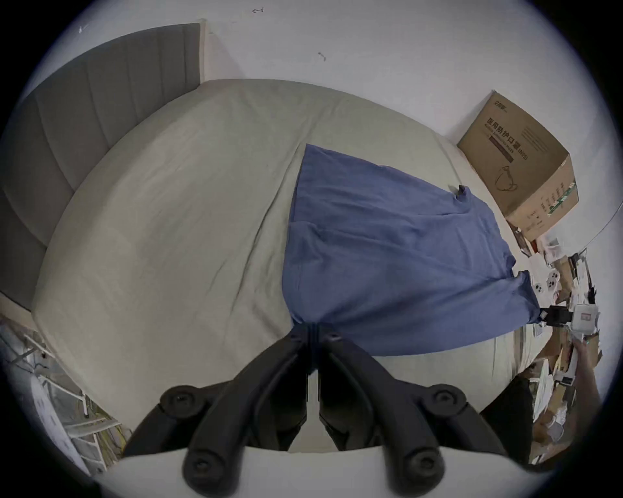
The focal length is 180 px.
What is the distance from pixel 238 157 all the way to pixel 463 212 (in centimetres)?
51.5

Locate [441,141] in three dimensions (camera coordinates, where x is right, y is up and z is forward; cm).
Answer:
(65.7, 55.1, 67.8)

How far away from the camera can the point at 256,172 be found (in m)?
0.272

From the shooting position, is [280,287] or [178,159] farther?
[178,159]

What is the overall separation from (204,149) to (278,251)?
262mm

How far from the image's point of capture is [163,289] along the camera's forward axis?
0.166 meters

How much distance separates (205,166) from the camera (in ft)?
0.853

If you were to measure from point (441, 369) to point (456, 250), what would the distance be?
217mm

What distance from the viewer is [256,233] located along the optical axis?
222mm

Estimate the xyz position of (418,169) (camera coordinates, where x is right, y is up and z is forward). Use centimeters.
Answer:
(28.4, 21.5, 40.8)

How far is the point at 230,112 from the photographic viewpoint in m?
0.370

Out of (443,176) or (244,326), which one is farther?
(443,176)

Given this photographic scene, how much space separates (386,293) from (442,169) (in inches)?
20.46

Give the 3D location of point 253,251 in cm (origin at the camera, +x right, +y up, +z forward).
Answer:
(-6.8, -0.1, 21.1)

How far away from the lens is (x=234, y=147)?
29.5 cm

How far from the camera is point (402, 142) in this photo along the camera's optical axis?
0.472 meters

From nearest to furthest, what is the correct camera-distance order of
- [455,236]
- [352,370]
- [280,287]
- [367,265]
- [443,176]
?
[352,370] < [280,287] < [367,265] < [455,236] < [443,176]

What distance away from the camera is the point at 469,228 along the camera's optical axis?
1.084 feet

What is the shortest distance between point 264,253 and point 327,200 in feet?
0.409

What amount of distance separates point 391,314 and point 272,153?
1.062 feet

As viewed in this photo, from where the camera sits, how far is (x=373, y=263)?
0.241m

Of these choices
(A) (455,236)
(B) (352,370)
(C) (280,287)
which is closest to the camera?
(B) (352,370)

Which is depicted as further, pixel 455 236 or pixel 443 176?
pixel 443 176
